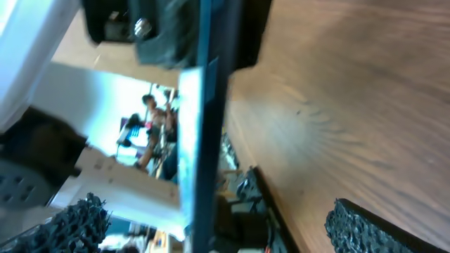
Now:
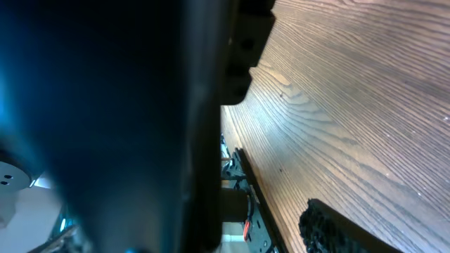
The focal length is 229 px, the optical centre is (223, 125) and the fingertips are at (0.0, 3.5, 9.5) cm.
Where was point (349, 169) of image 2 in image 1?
[384, 196]
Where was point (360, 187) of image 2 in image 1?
[399, 218]
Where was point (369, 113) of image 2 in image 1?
[406, 136]
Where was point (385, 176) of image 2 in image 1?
[431, 207]
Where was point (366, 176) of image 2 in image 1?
[406, 206]
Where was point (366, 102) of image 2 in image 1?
[401, 124]
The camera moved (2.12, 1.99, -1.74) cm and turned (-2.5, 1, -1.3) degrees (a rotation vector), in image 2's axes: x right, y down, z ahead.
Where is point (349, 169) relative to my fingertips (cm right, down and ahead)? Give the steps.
In image 1: (384, 196)
Lens distortion: small
With the camera's turn undone = (384, 196) rotated by (2.5, -1, 1.3) degrees = (375, 188)
Shift in x = 375 − 349 = 26 px
Pixels from centre = 375 − 223 = 152 px
Depth = (focal length × move right − pixels from centre × move ahead) / shift = (229 × 2.12 − 152 × (-1.74)) / 26 = (485.48 − (-264.48)) / 26 = 749.96 / 26 = 28.8 cm
Right of the camera ≈ 16.1 cm
Down from the camera ≈ 5.5 cm
Offset = (right, down, depth) − fingertips = (16.1, 5.5, 28.8) − (0.0, 3.5, 9.5) = (16.1, 2.0, 19.3) cm
Between the fingers? no
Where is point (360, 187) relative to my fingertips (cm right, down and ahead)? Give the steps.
In image 1: (399, 218)
Lens distortion: small
With the camera's turn undone = (399, 218) rotated by (2.5, -1, 1.3) degrees = (388, 209)
Shift in x = 388 − 360 = 28 px
Pixels from centre = 388 − 223 = 165 px
Depth = (focal length × move right − pixels from centre × move ahead) / shift = (229 × 2.12 − 165 × (-1.74)) / 28 = (485.48 − (-287.1)) / 28 = 772.58 / 28 = 27.6 cm
Right of the camera ≈ 16.7 cm
Down from the camera ≈ 7.6 cm
Offset = (right, down, depth) − fingertips = (16.7, 7.6, 27.6) − (0.0, 3.5, 9.5) = (16.7, 4.1, 18.1) cm
Between the fingers? no
